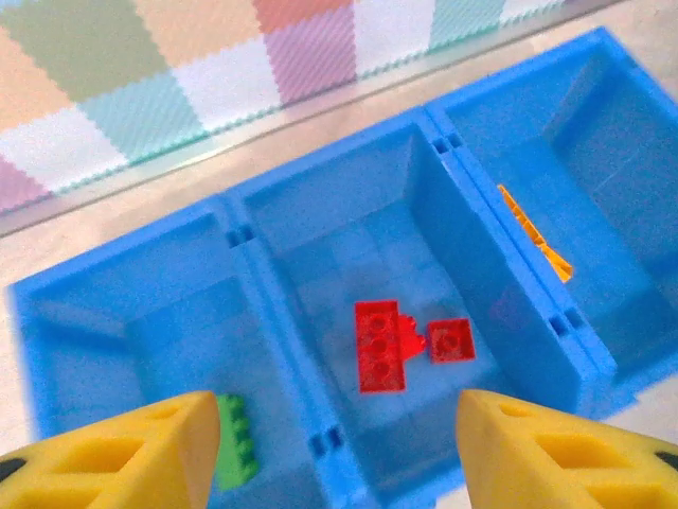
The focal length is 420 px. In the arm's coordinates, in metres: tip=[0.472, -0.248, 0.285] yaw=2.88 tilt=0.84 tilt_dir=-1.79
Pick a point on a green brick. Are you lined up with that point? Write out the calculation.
Green brick: at (234, 454)
Where the gripper would land if it went straight down: (350, 421)
Gap right in the picture ≈ -0.084 m
Gap up in the picture ≈ -0.022 m
Picture right, in the arm's axes = (cos(yaw), sin(yaw)) = (cos(2.88), sin(2.88)) = (-0.966, 0.259)
Picture up, in the arm's axes = (-sin(yaw), cos(yaw)) = (-0.259, -0.966)
Move = gap right × picture right + gap up × picture up = -0.084 × (-0.966, 0.259) + (-0.022) × (-0.259, -0.966) = (0.087, -0.001) m
New position = tip + move = (0.472, -0.248) + (0.087, -0.001) = (0.559, -0.249) m
Length of the move = √(0.087² + (-0.001)²) = 0.087 m
Lined up (within 0.02 m)? 0.087 ≥ 0.02, so no
